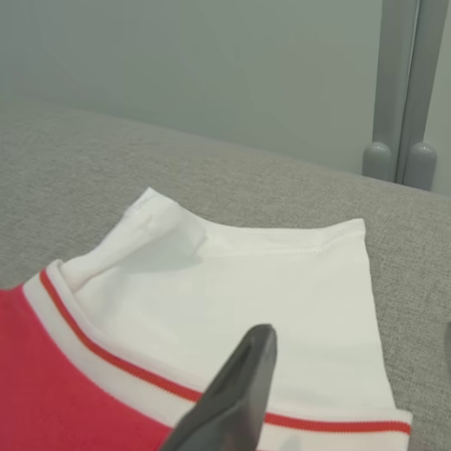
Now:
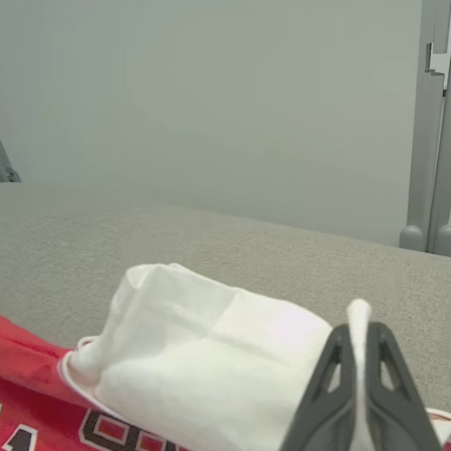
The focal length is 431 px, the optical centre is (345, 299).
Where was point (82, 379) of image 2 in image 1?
moved
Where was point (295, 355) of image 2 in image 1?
moved
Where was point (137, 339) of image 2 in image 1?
moved
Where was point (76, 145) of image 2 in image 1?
out of view
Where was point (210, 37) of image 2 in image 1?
out of view
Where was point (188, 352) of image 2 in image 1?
moved
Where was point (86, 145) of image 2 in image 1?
out of view
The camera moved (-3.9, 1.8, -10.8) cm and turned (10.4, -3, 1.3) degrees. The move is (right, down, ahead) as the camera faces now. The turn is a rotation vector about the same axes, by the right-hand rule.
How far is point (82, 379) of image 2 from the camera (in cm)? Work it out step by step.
In image 1: it moved, so can't triangulate
Depth by eye ~ 14.8 cm
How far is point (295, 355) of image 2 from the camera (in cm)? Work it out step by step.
In image 1: it moved, so can't triangulate
Depth by eye ~ 11.2 cm
